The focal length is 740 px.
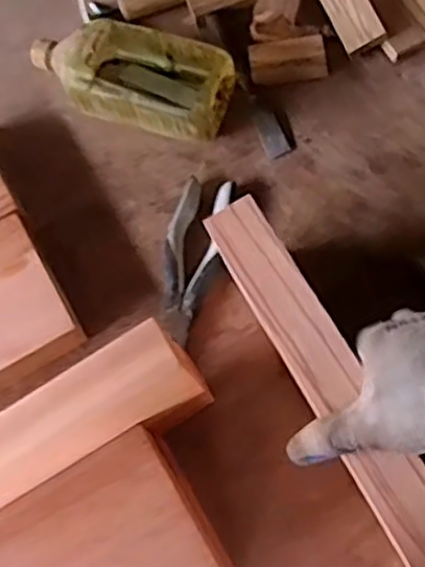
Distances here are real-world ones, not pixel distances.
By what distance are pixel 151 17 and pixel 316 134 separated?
23.5cm

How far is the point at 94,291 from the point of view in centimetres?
73.7

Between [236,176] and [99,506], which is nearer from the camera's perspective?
[99,506]

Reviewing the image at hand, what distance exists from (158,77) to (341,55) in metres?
0.200

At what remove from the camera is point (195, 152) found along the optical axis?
0.780m

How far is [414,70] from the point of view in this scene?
2.553 ft

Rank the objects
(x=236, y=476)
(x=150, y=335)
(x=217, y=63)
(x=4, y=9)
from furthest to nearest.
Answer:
(x=4, y=9), (x=217, y=63), (x=236, y=476), (x=150, y=335)

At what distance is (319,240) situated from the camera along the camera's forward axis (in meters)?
0.733

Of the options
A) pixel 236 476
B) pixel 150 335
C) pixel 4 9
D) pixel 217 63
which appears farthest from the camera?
pixel 4 9

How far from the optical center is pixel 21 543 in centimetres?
57.2

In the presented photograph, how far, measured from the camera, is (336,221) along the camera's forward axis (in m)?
0.731

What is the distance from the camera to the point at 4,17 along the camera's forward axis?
0.847 metres

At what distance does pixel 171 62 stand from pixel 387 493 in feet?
1.667

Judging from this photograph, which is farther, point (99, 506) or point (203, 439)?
point (203, 439)

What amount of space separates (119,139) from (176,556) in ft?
1.414

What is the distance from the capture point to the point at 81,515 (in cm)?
57.7

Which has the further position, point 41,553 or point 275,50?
point 275,50

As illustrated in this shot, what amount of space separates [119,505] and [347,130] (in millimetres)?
429

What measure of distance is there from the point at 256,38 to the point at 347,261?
0.883 feet

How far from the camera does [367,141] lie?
751mm

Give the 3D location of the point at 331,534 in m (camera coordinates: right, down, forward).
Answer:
(0.101, 0.211, 0.629)

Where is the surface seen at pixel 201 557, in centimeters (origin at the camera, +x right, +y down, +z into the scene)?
(-0.8, 20.5, 56.5)

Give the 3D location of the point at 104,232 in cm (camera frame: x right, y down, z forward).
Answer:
(-10.8, -5.2, 75.8)
